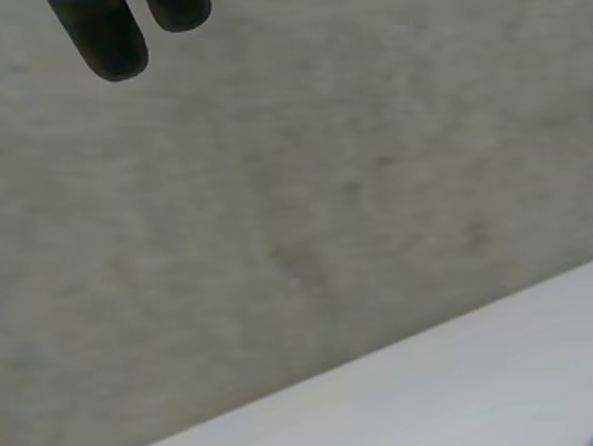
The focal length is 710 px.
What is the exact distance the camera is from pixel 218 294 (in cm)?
62.2

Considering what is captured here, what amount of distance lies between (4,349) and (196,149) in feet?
0.706

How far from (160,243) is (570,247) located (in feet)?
1.360

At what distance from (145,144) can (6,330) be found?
7.10 inches

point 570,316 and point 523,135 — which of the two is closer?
point 570,316

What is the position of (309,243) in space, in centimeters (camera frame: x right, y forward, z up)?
(1.3, 64.3, -1.9)

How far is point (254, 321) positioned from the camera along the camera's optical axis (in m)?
0.631

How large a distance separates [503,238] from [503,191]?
0.048 metres

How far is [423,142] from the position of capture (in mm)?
673

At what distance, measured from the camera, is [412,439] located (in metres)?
0.461

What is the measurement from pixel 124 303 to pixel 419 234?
27.2 centimetres

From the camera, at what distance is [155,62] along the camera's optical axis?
60.5cm

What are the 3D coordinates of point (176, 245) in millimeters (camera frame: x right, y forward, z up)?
(-98, 612, -19)

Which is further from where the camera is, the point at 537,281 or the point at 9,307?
the point at 537,281

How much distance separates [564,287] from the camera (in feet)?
2.167

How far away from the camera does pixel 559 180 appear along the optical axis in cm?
71.7

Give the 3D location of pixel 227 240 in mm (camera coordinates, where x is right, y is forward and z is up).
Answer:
(-57, 623, -15)

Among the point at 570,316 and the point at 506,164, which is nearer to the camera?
the point at 570,316

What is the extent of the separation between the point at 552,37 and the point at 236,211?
0.373m

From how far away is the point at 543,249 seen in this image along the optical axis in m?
0.712

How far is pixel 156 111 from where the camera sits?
1.990 ft
